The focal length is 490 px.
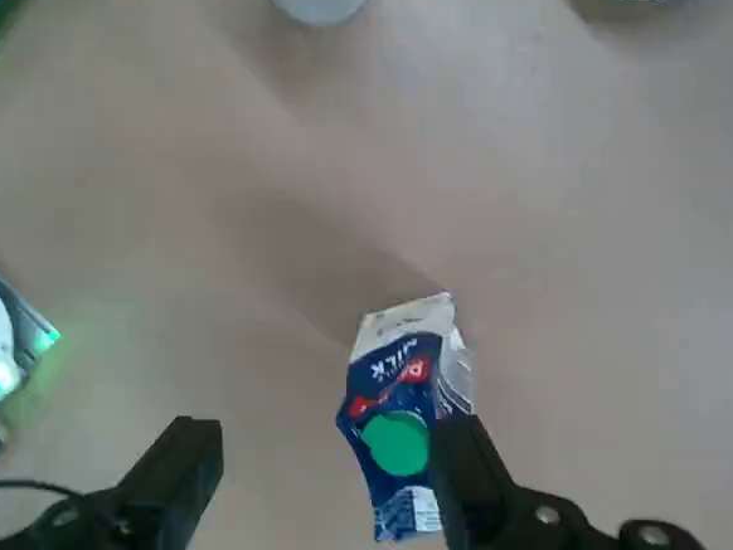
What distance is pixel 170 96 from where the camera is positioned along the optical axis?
15.69 inches

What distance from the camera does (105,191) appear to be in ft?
1.41

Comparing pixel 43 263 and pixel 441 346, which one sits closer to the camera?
pixel 441 346

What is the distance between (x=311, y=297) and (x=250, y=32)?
0.730 ft

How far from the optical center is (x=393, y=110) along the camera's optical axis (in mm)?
381

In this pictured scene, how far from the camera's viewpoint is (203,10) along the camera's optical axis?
1.233 feet

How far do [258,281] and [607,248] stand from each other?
29.6 centimetres

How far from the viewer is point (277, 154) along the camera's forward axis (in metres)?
0.40

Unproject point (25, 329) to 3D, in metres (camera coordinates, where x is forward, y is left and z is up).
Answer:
(0.482, 0.343, -0.055)

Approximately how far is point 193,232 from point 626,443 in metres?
0.43

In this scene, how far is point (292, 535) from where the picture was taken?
1.709 ft

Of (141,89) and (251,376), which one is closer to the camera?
(141,89)

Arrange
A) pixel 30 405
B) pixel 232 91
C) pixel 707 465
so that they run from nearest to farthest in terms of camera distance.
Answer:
pixel 232 91 → pixel 707 465 → pixel 30 405

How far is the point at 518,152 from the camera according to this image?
0.38 m

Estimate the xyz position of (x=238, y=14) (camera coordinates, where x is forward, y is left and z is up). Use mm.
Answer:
(374, 99, 203)

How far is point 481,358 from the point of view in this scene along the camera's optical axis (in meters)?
0.43

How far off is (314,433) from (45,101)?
38.6 cm

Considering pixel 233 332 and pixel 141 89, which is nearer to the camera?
pixel 141 89

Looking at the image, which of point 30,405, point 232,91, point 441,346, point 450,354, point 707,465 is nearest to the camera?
point 441,346

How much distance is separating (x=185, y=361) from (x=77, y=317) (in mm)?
116

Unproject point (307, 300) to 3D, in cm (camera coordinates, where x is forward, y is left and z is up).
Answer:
(43.7, 5.3, -2.3)

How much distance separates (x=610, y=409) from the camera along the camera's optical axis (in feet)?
1.42

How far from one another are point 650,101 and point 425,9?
0.18 metres
